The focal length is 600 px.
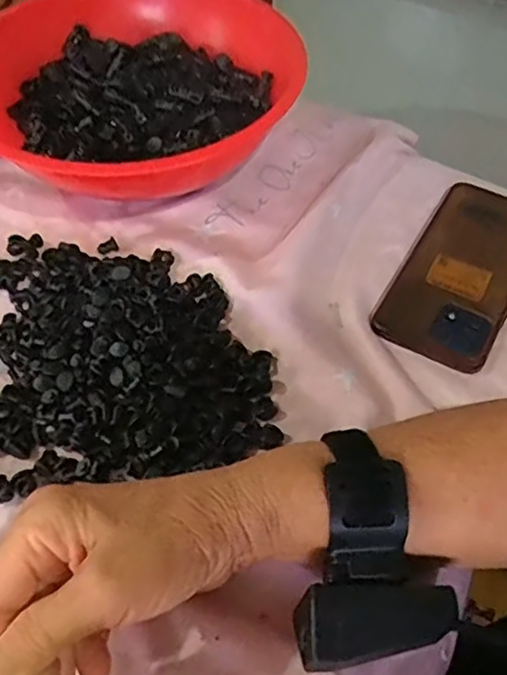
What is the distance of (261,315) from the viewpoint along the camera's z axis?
1.266 feet

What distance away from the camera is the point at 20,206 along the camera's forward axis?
0.47 metres

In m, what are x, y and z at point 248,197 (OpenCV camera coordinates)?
(-0.003, -0.107, 0.464)

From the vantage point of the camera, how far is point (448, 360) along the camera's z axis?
1.216 ft

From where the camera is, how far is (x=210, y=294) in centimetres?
40.6

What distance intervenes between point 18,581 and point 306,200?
32.1 cm

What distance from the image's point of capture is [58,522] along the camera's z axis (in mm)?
248

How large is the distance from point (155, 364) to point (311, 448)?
12.6 centimetres

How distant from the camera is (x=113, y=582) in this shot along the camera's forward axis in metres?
0.23

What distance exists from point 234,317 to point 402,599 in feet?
0.66

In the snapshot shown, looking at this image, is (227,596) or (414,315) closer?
(227,596)

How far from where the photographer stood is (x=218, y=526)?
0.25m

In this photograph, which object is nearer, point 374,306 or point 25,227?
point 374,306

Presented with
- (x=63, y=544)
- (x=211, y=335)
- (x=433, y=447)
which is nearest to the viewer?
(x=63, y=544)

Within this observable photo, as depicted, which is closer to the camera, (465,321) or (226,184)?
(465,321)

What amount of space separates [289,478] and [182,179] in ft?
0.80

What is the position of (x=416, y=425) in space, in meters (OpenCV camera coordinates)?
(0.081, 0.044, 0.292)

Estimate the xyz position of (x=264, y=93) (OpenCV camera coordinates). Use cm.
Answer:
(0.9, -19.1, 47.5)

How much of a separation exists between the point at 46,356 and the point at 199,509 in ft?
0.56

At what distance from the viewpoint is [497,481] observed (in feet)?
0.88

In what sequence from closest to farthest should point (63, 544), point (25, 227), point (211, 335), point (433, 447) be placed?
1. point (63, 544)
2. point (433, 447)
3. point (211, 335)
4. point (25, 227)

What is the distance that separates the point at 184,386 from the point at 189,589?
0.434 feet

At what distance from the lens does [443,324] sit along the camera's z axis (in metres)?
0.38
